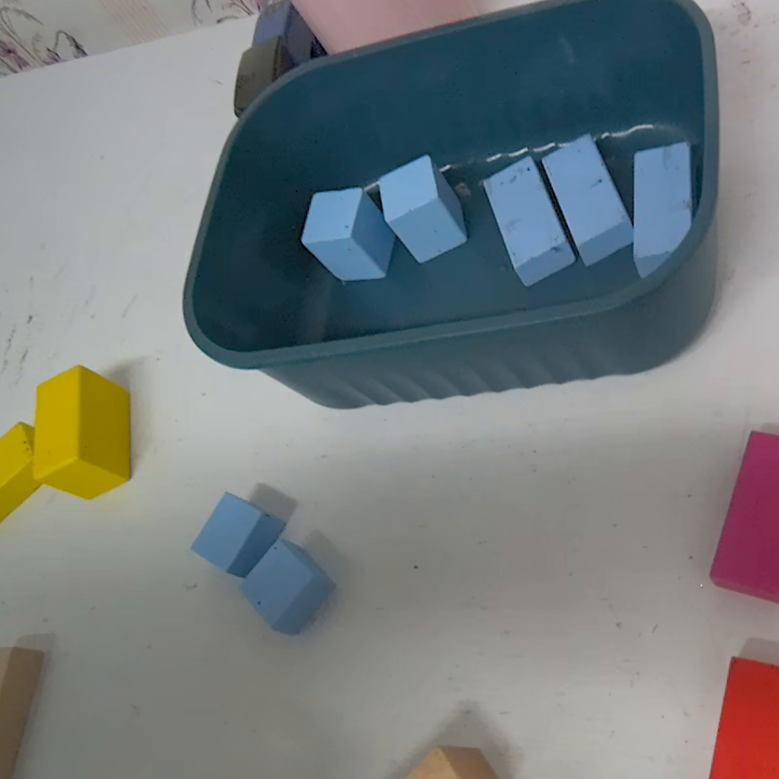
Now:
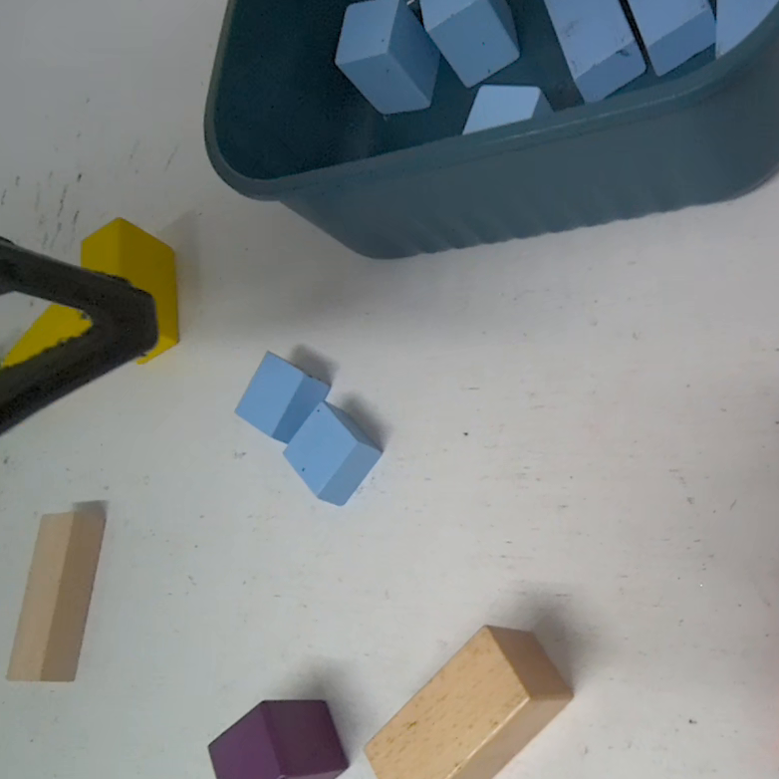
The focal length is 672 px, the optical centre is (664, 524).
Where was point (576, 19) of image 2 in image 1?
[516, 218]
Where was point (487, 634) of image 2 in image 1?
[439, 753]
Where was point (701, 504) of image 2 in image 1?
[628, 628]
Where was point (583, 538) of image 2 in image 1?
[524, 660]
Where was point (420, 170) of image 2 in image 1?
[384, 351]
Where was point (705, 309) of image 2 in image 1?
[628, 461]
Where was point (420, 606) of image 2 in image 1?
[372, 727]
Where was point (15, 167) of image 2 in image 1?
out of view
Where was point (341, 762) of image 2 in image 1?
out of view
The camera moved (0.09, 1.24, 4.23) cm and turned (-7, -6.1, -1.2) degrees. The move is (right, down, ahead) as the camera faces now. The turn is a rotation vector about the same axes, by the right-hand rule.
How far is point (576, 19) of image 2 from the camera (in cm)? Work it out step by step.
In image 1: (516, 218)
Lens distortion: small, but non-square pixels can throw off triangulation
Depth ≈ 28.4 cm
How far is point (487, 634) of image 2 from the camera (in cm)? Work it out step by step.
In image 1: (439, 753)
Lens distortion: small, but non-square pixels can throw off triangulation
Depth ≈ 21.9 cm
